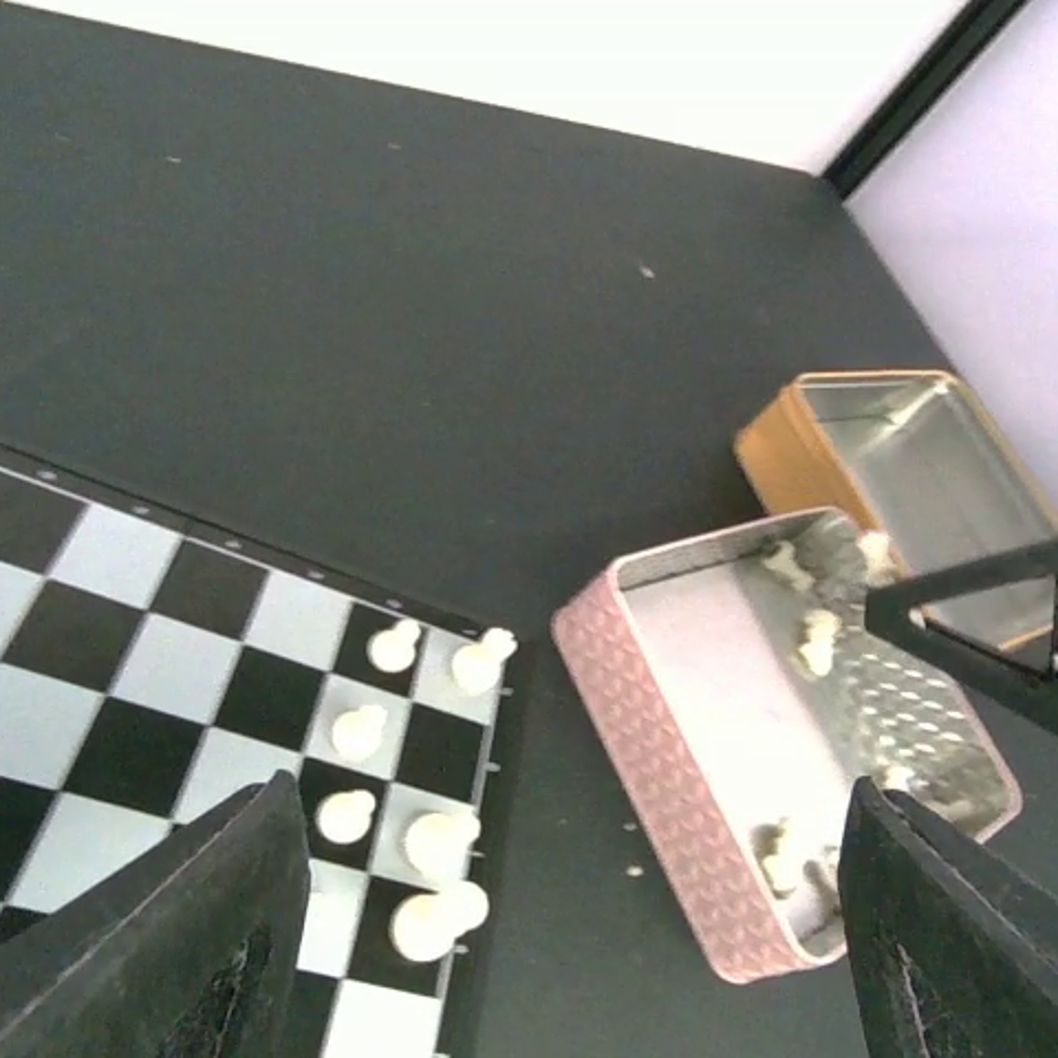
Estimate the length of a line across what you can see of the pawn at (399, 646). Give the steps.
Actual size ≈ 2.1 cm
Opposite edges: (371, 662), (419, 636)
Apparent size = √((419 - 371)² + (662 - 636)²) = 55 px
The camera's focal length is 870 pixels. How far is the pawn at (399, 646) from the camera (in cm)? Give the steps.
Distance = focal length × actual size / apparent size = 870 × 2.1 / 55 = 33.2 cm
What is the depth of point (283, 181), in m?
0.45
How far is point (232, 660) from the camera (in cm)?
29.4
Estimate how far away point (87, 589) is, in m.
0.28
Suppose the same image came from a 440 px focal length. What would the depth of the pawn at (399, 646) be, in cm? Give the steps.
Distance = focal length × actual size / apparent size = 440 × 2.1 / 55 = 16.8 cm
